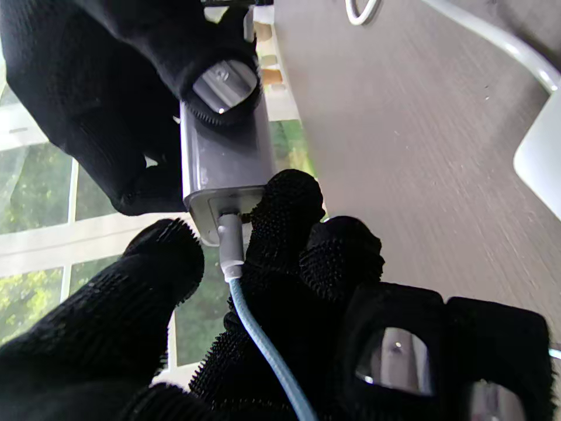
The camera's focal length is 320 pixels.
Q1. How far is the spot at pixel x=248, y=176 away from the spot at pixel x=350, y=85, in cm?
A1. It comes to 30.9 cm.

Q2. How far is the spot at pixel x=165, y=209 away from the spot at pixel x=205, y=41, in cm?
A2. It comes to 7.7 cm.

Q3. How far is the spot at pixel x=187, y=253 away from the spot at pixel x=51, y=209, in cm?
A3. It comes to 69.0 cm.

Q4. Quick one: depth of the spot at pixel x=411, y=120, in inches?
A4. Depth: 9.8 in.

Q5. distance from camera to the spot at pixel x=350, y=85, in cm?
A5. Around 36.8 cm.

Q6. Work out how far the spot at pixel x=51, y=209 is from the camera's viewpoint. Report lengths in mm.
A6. Its depth is about 636 mm.

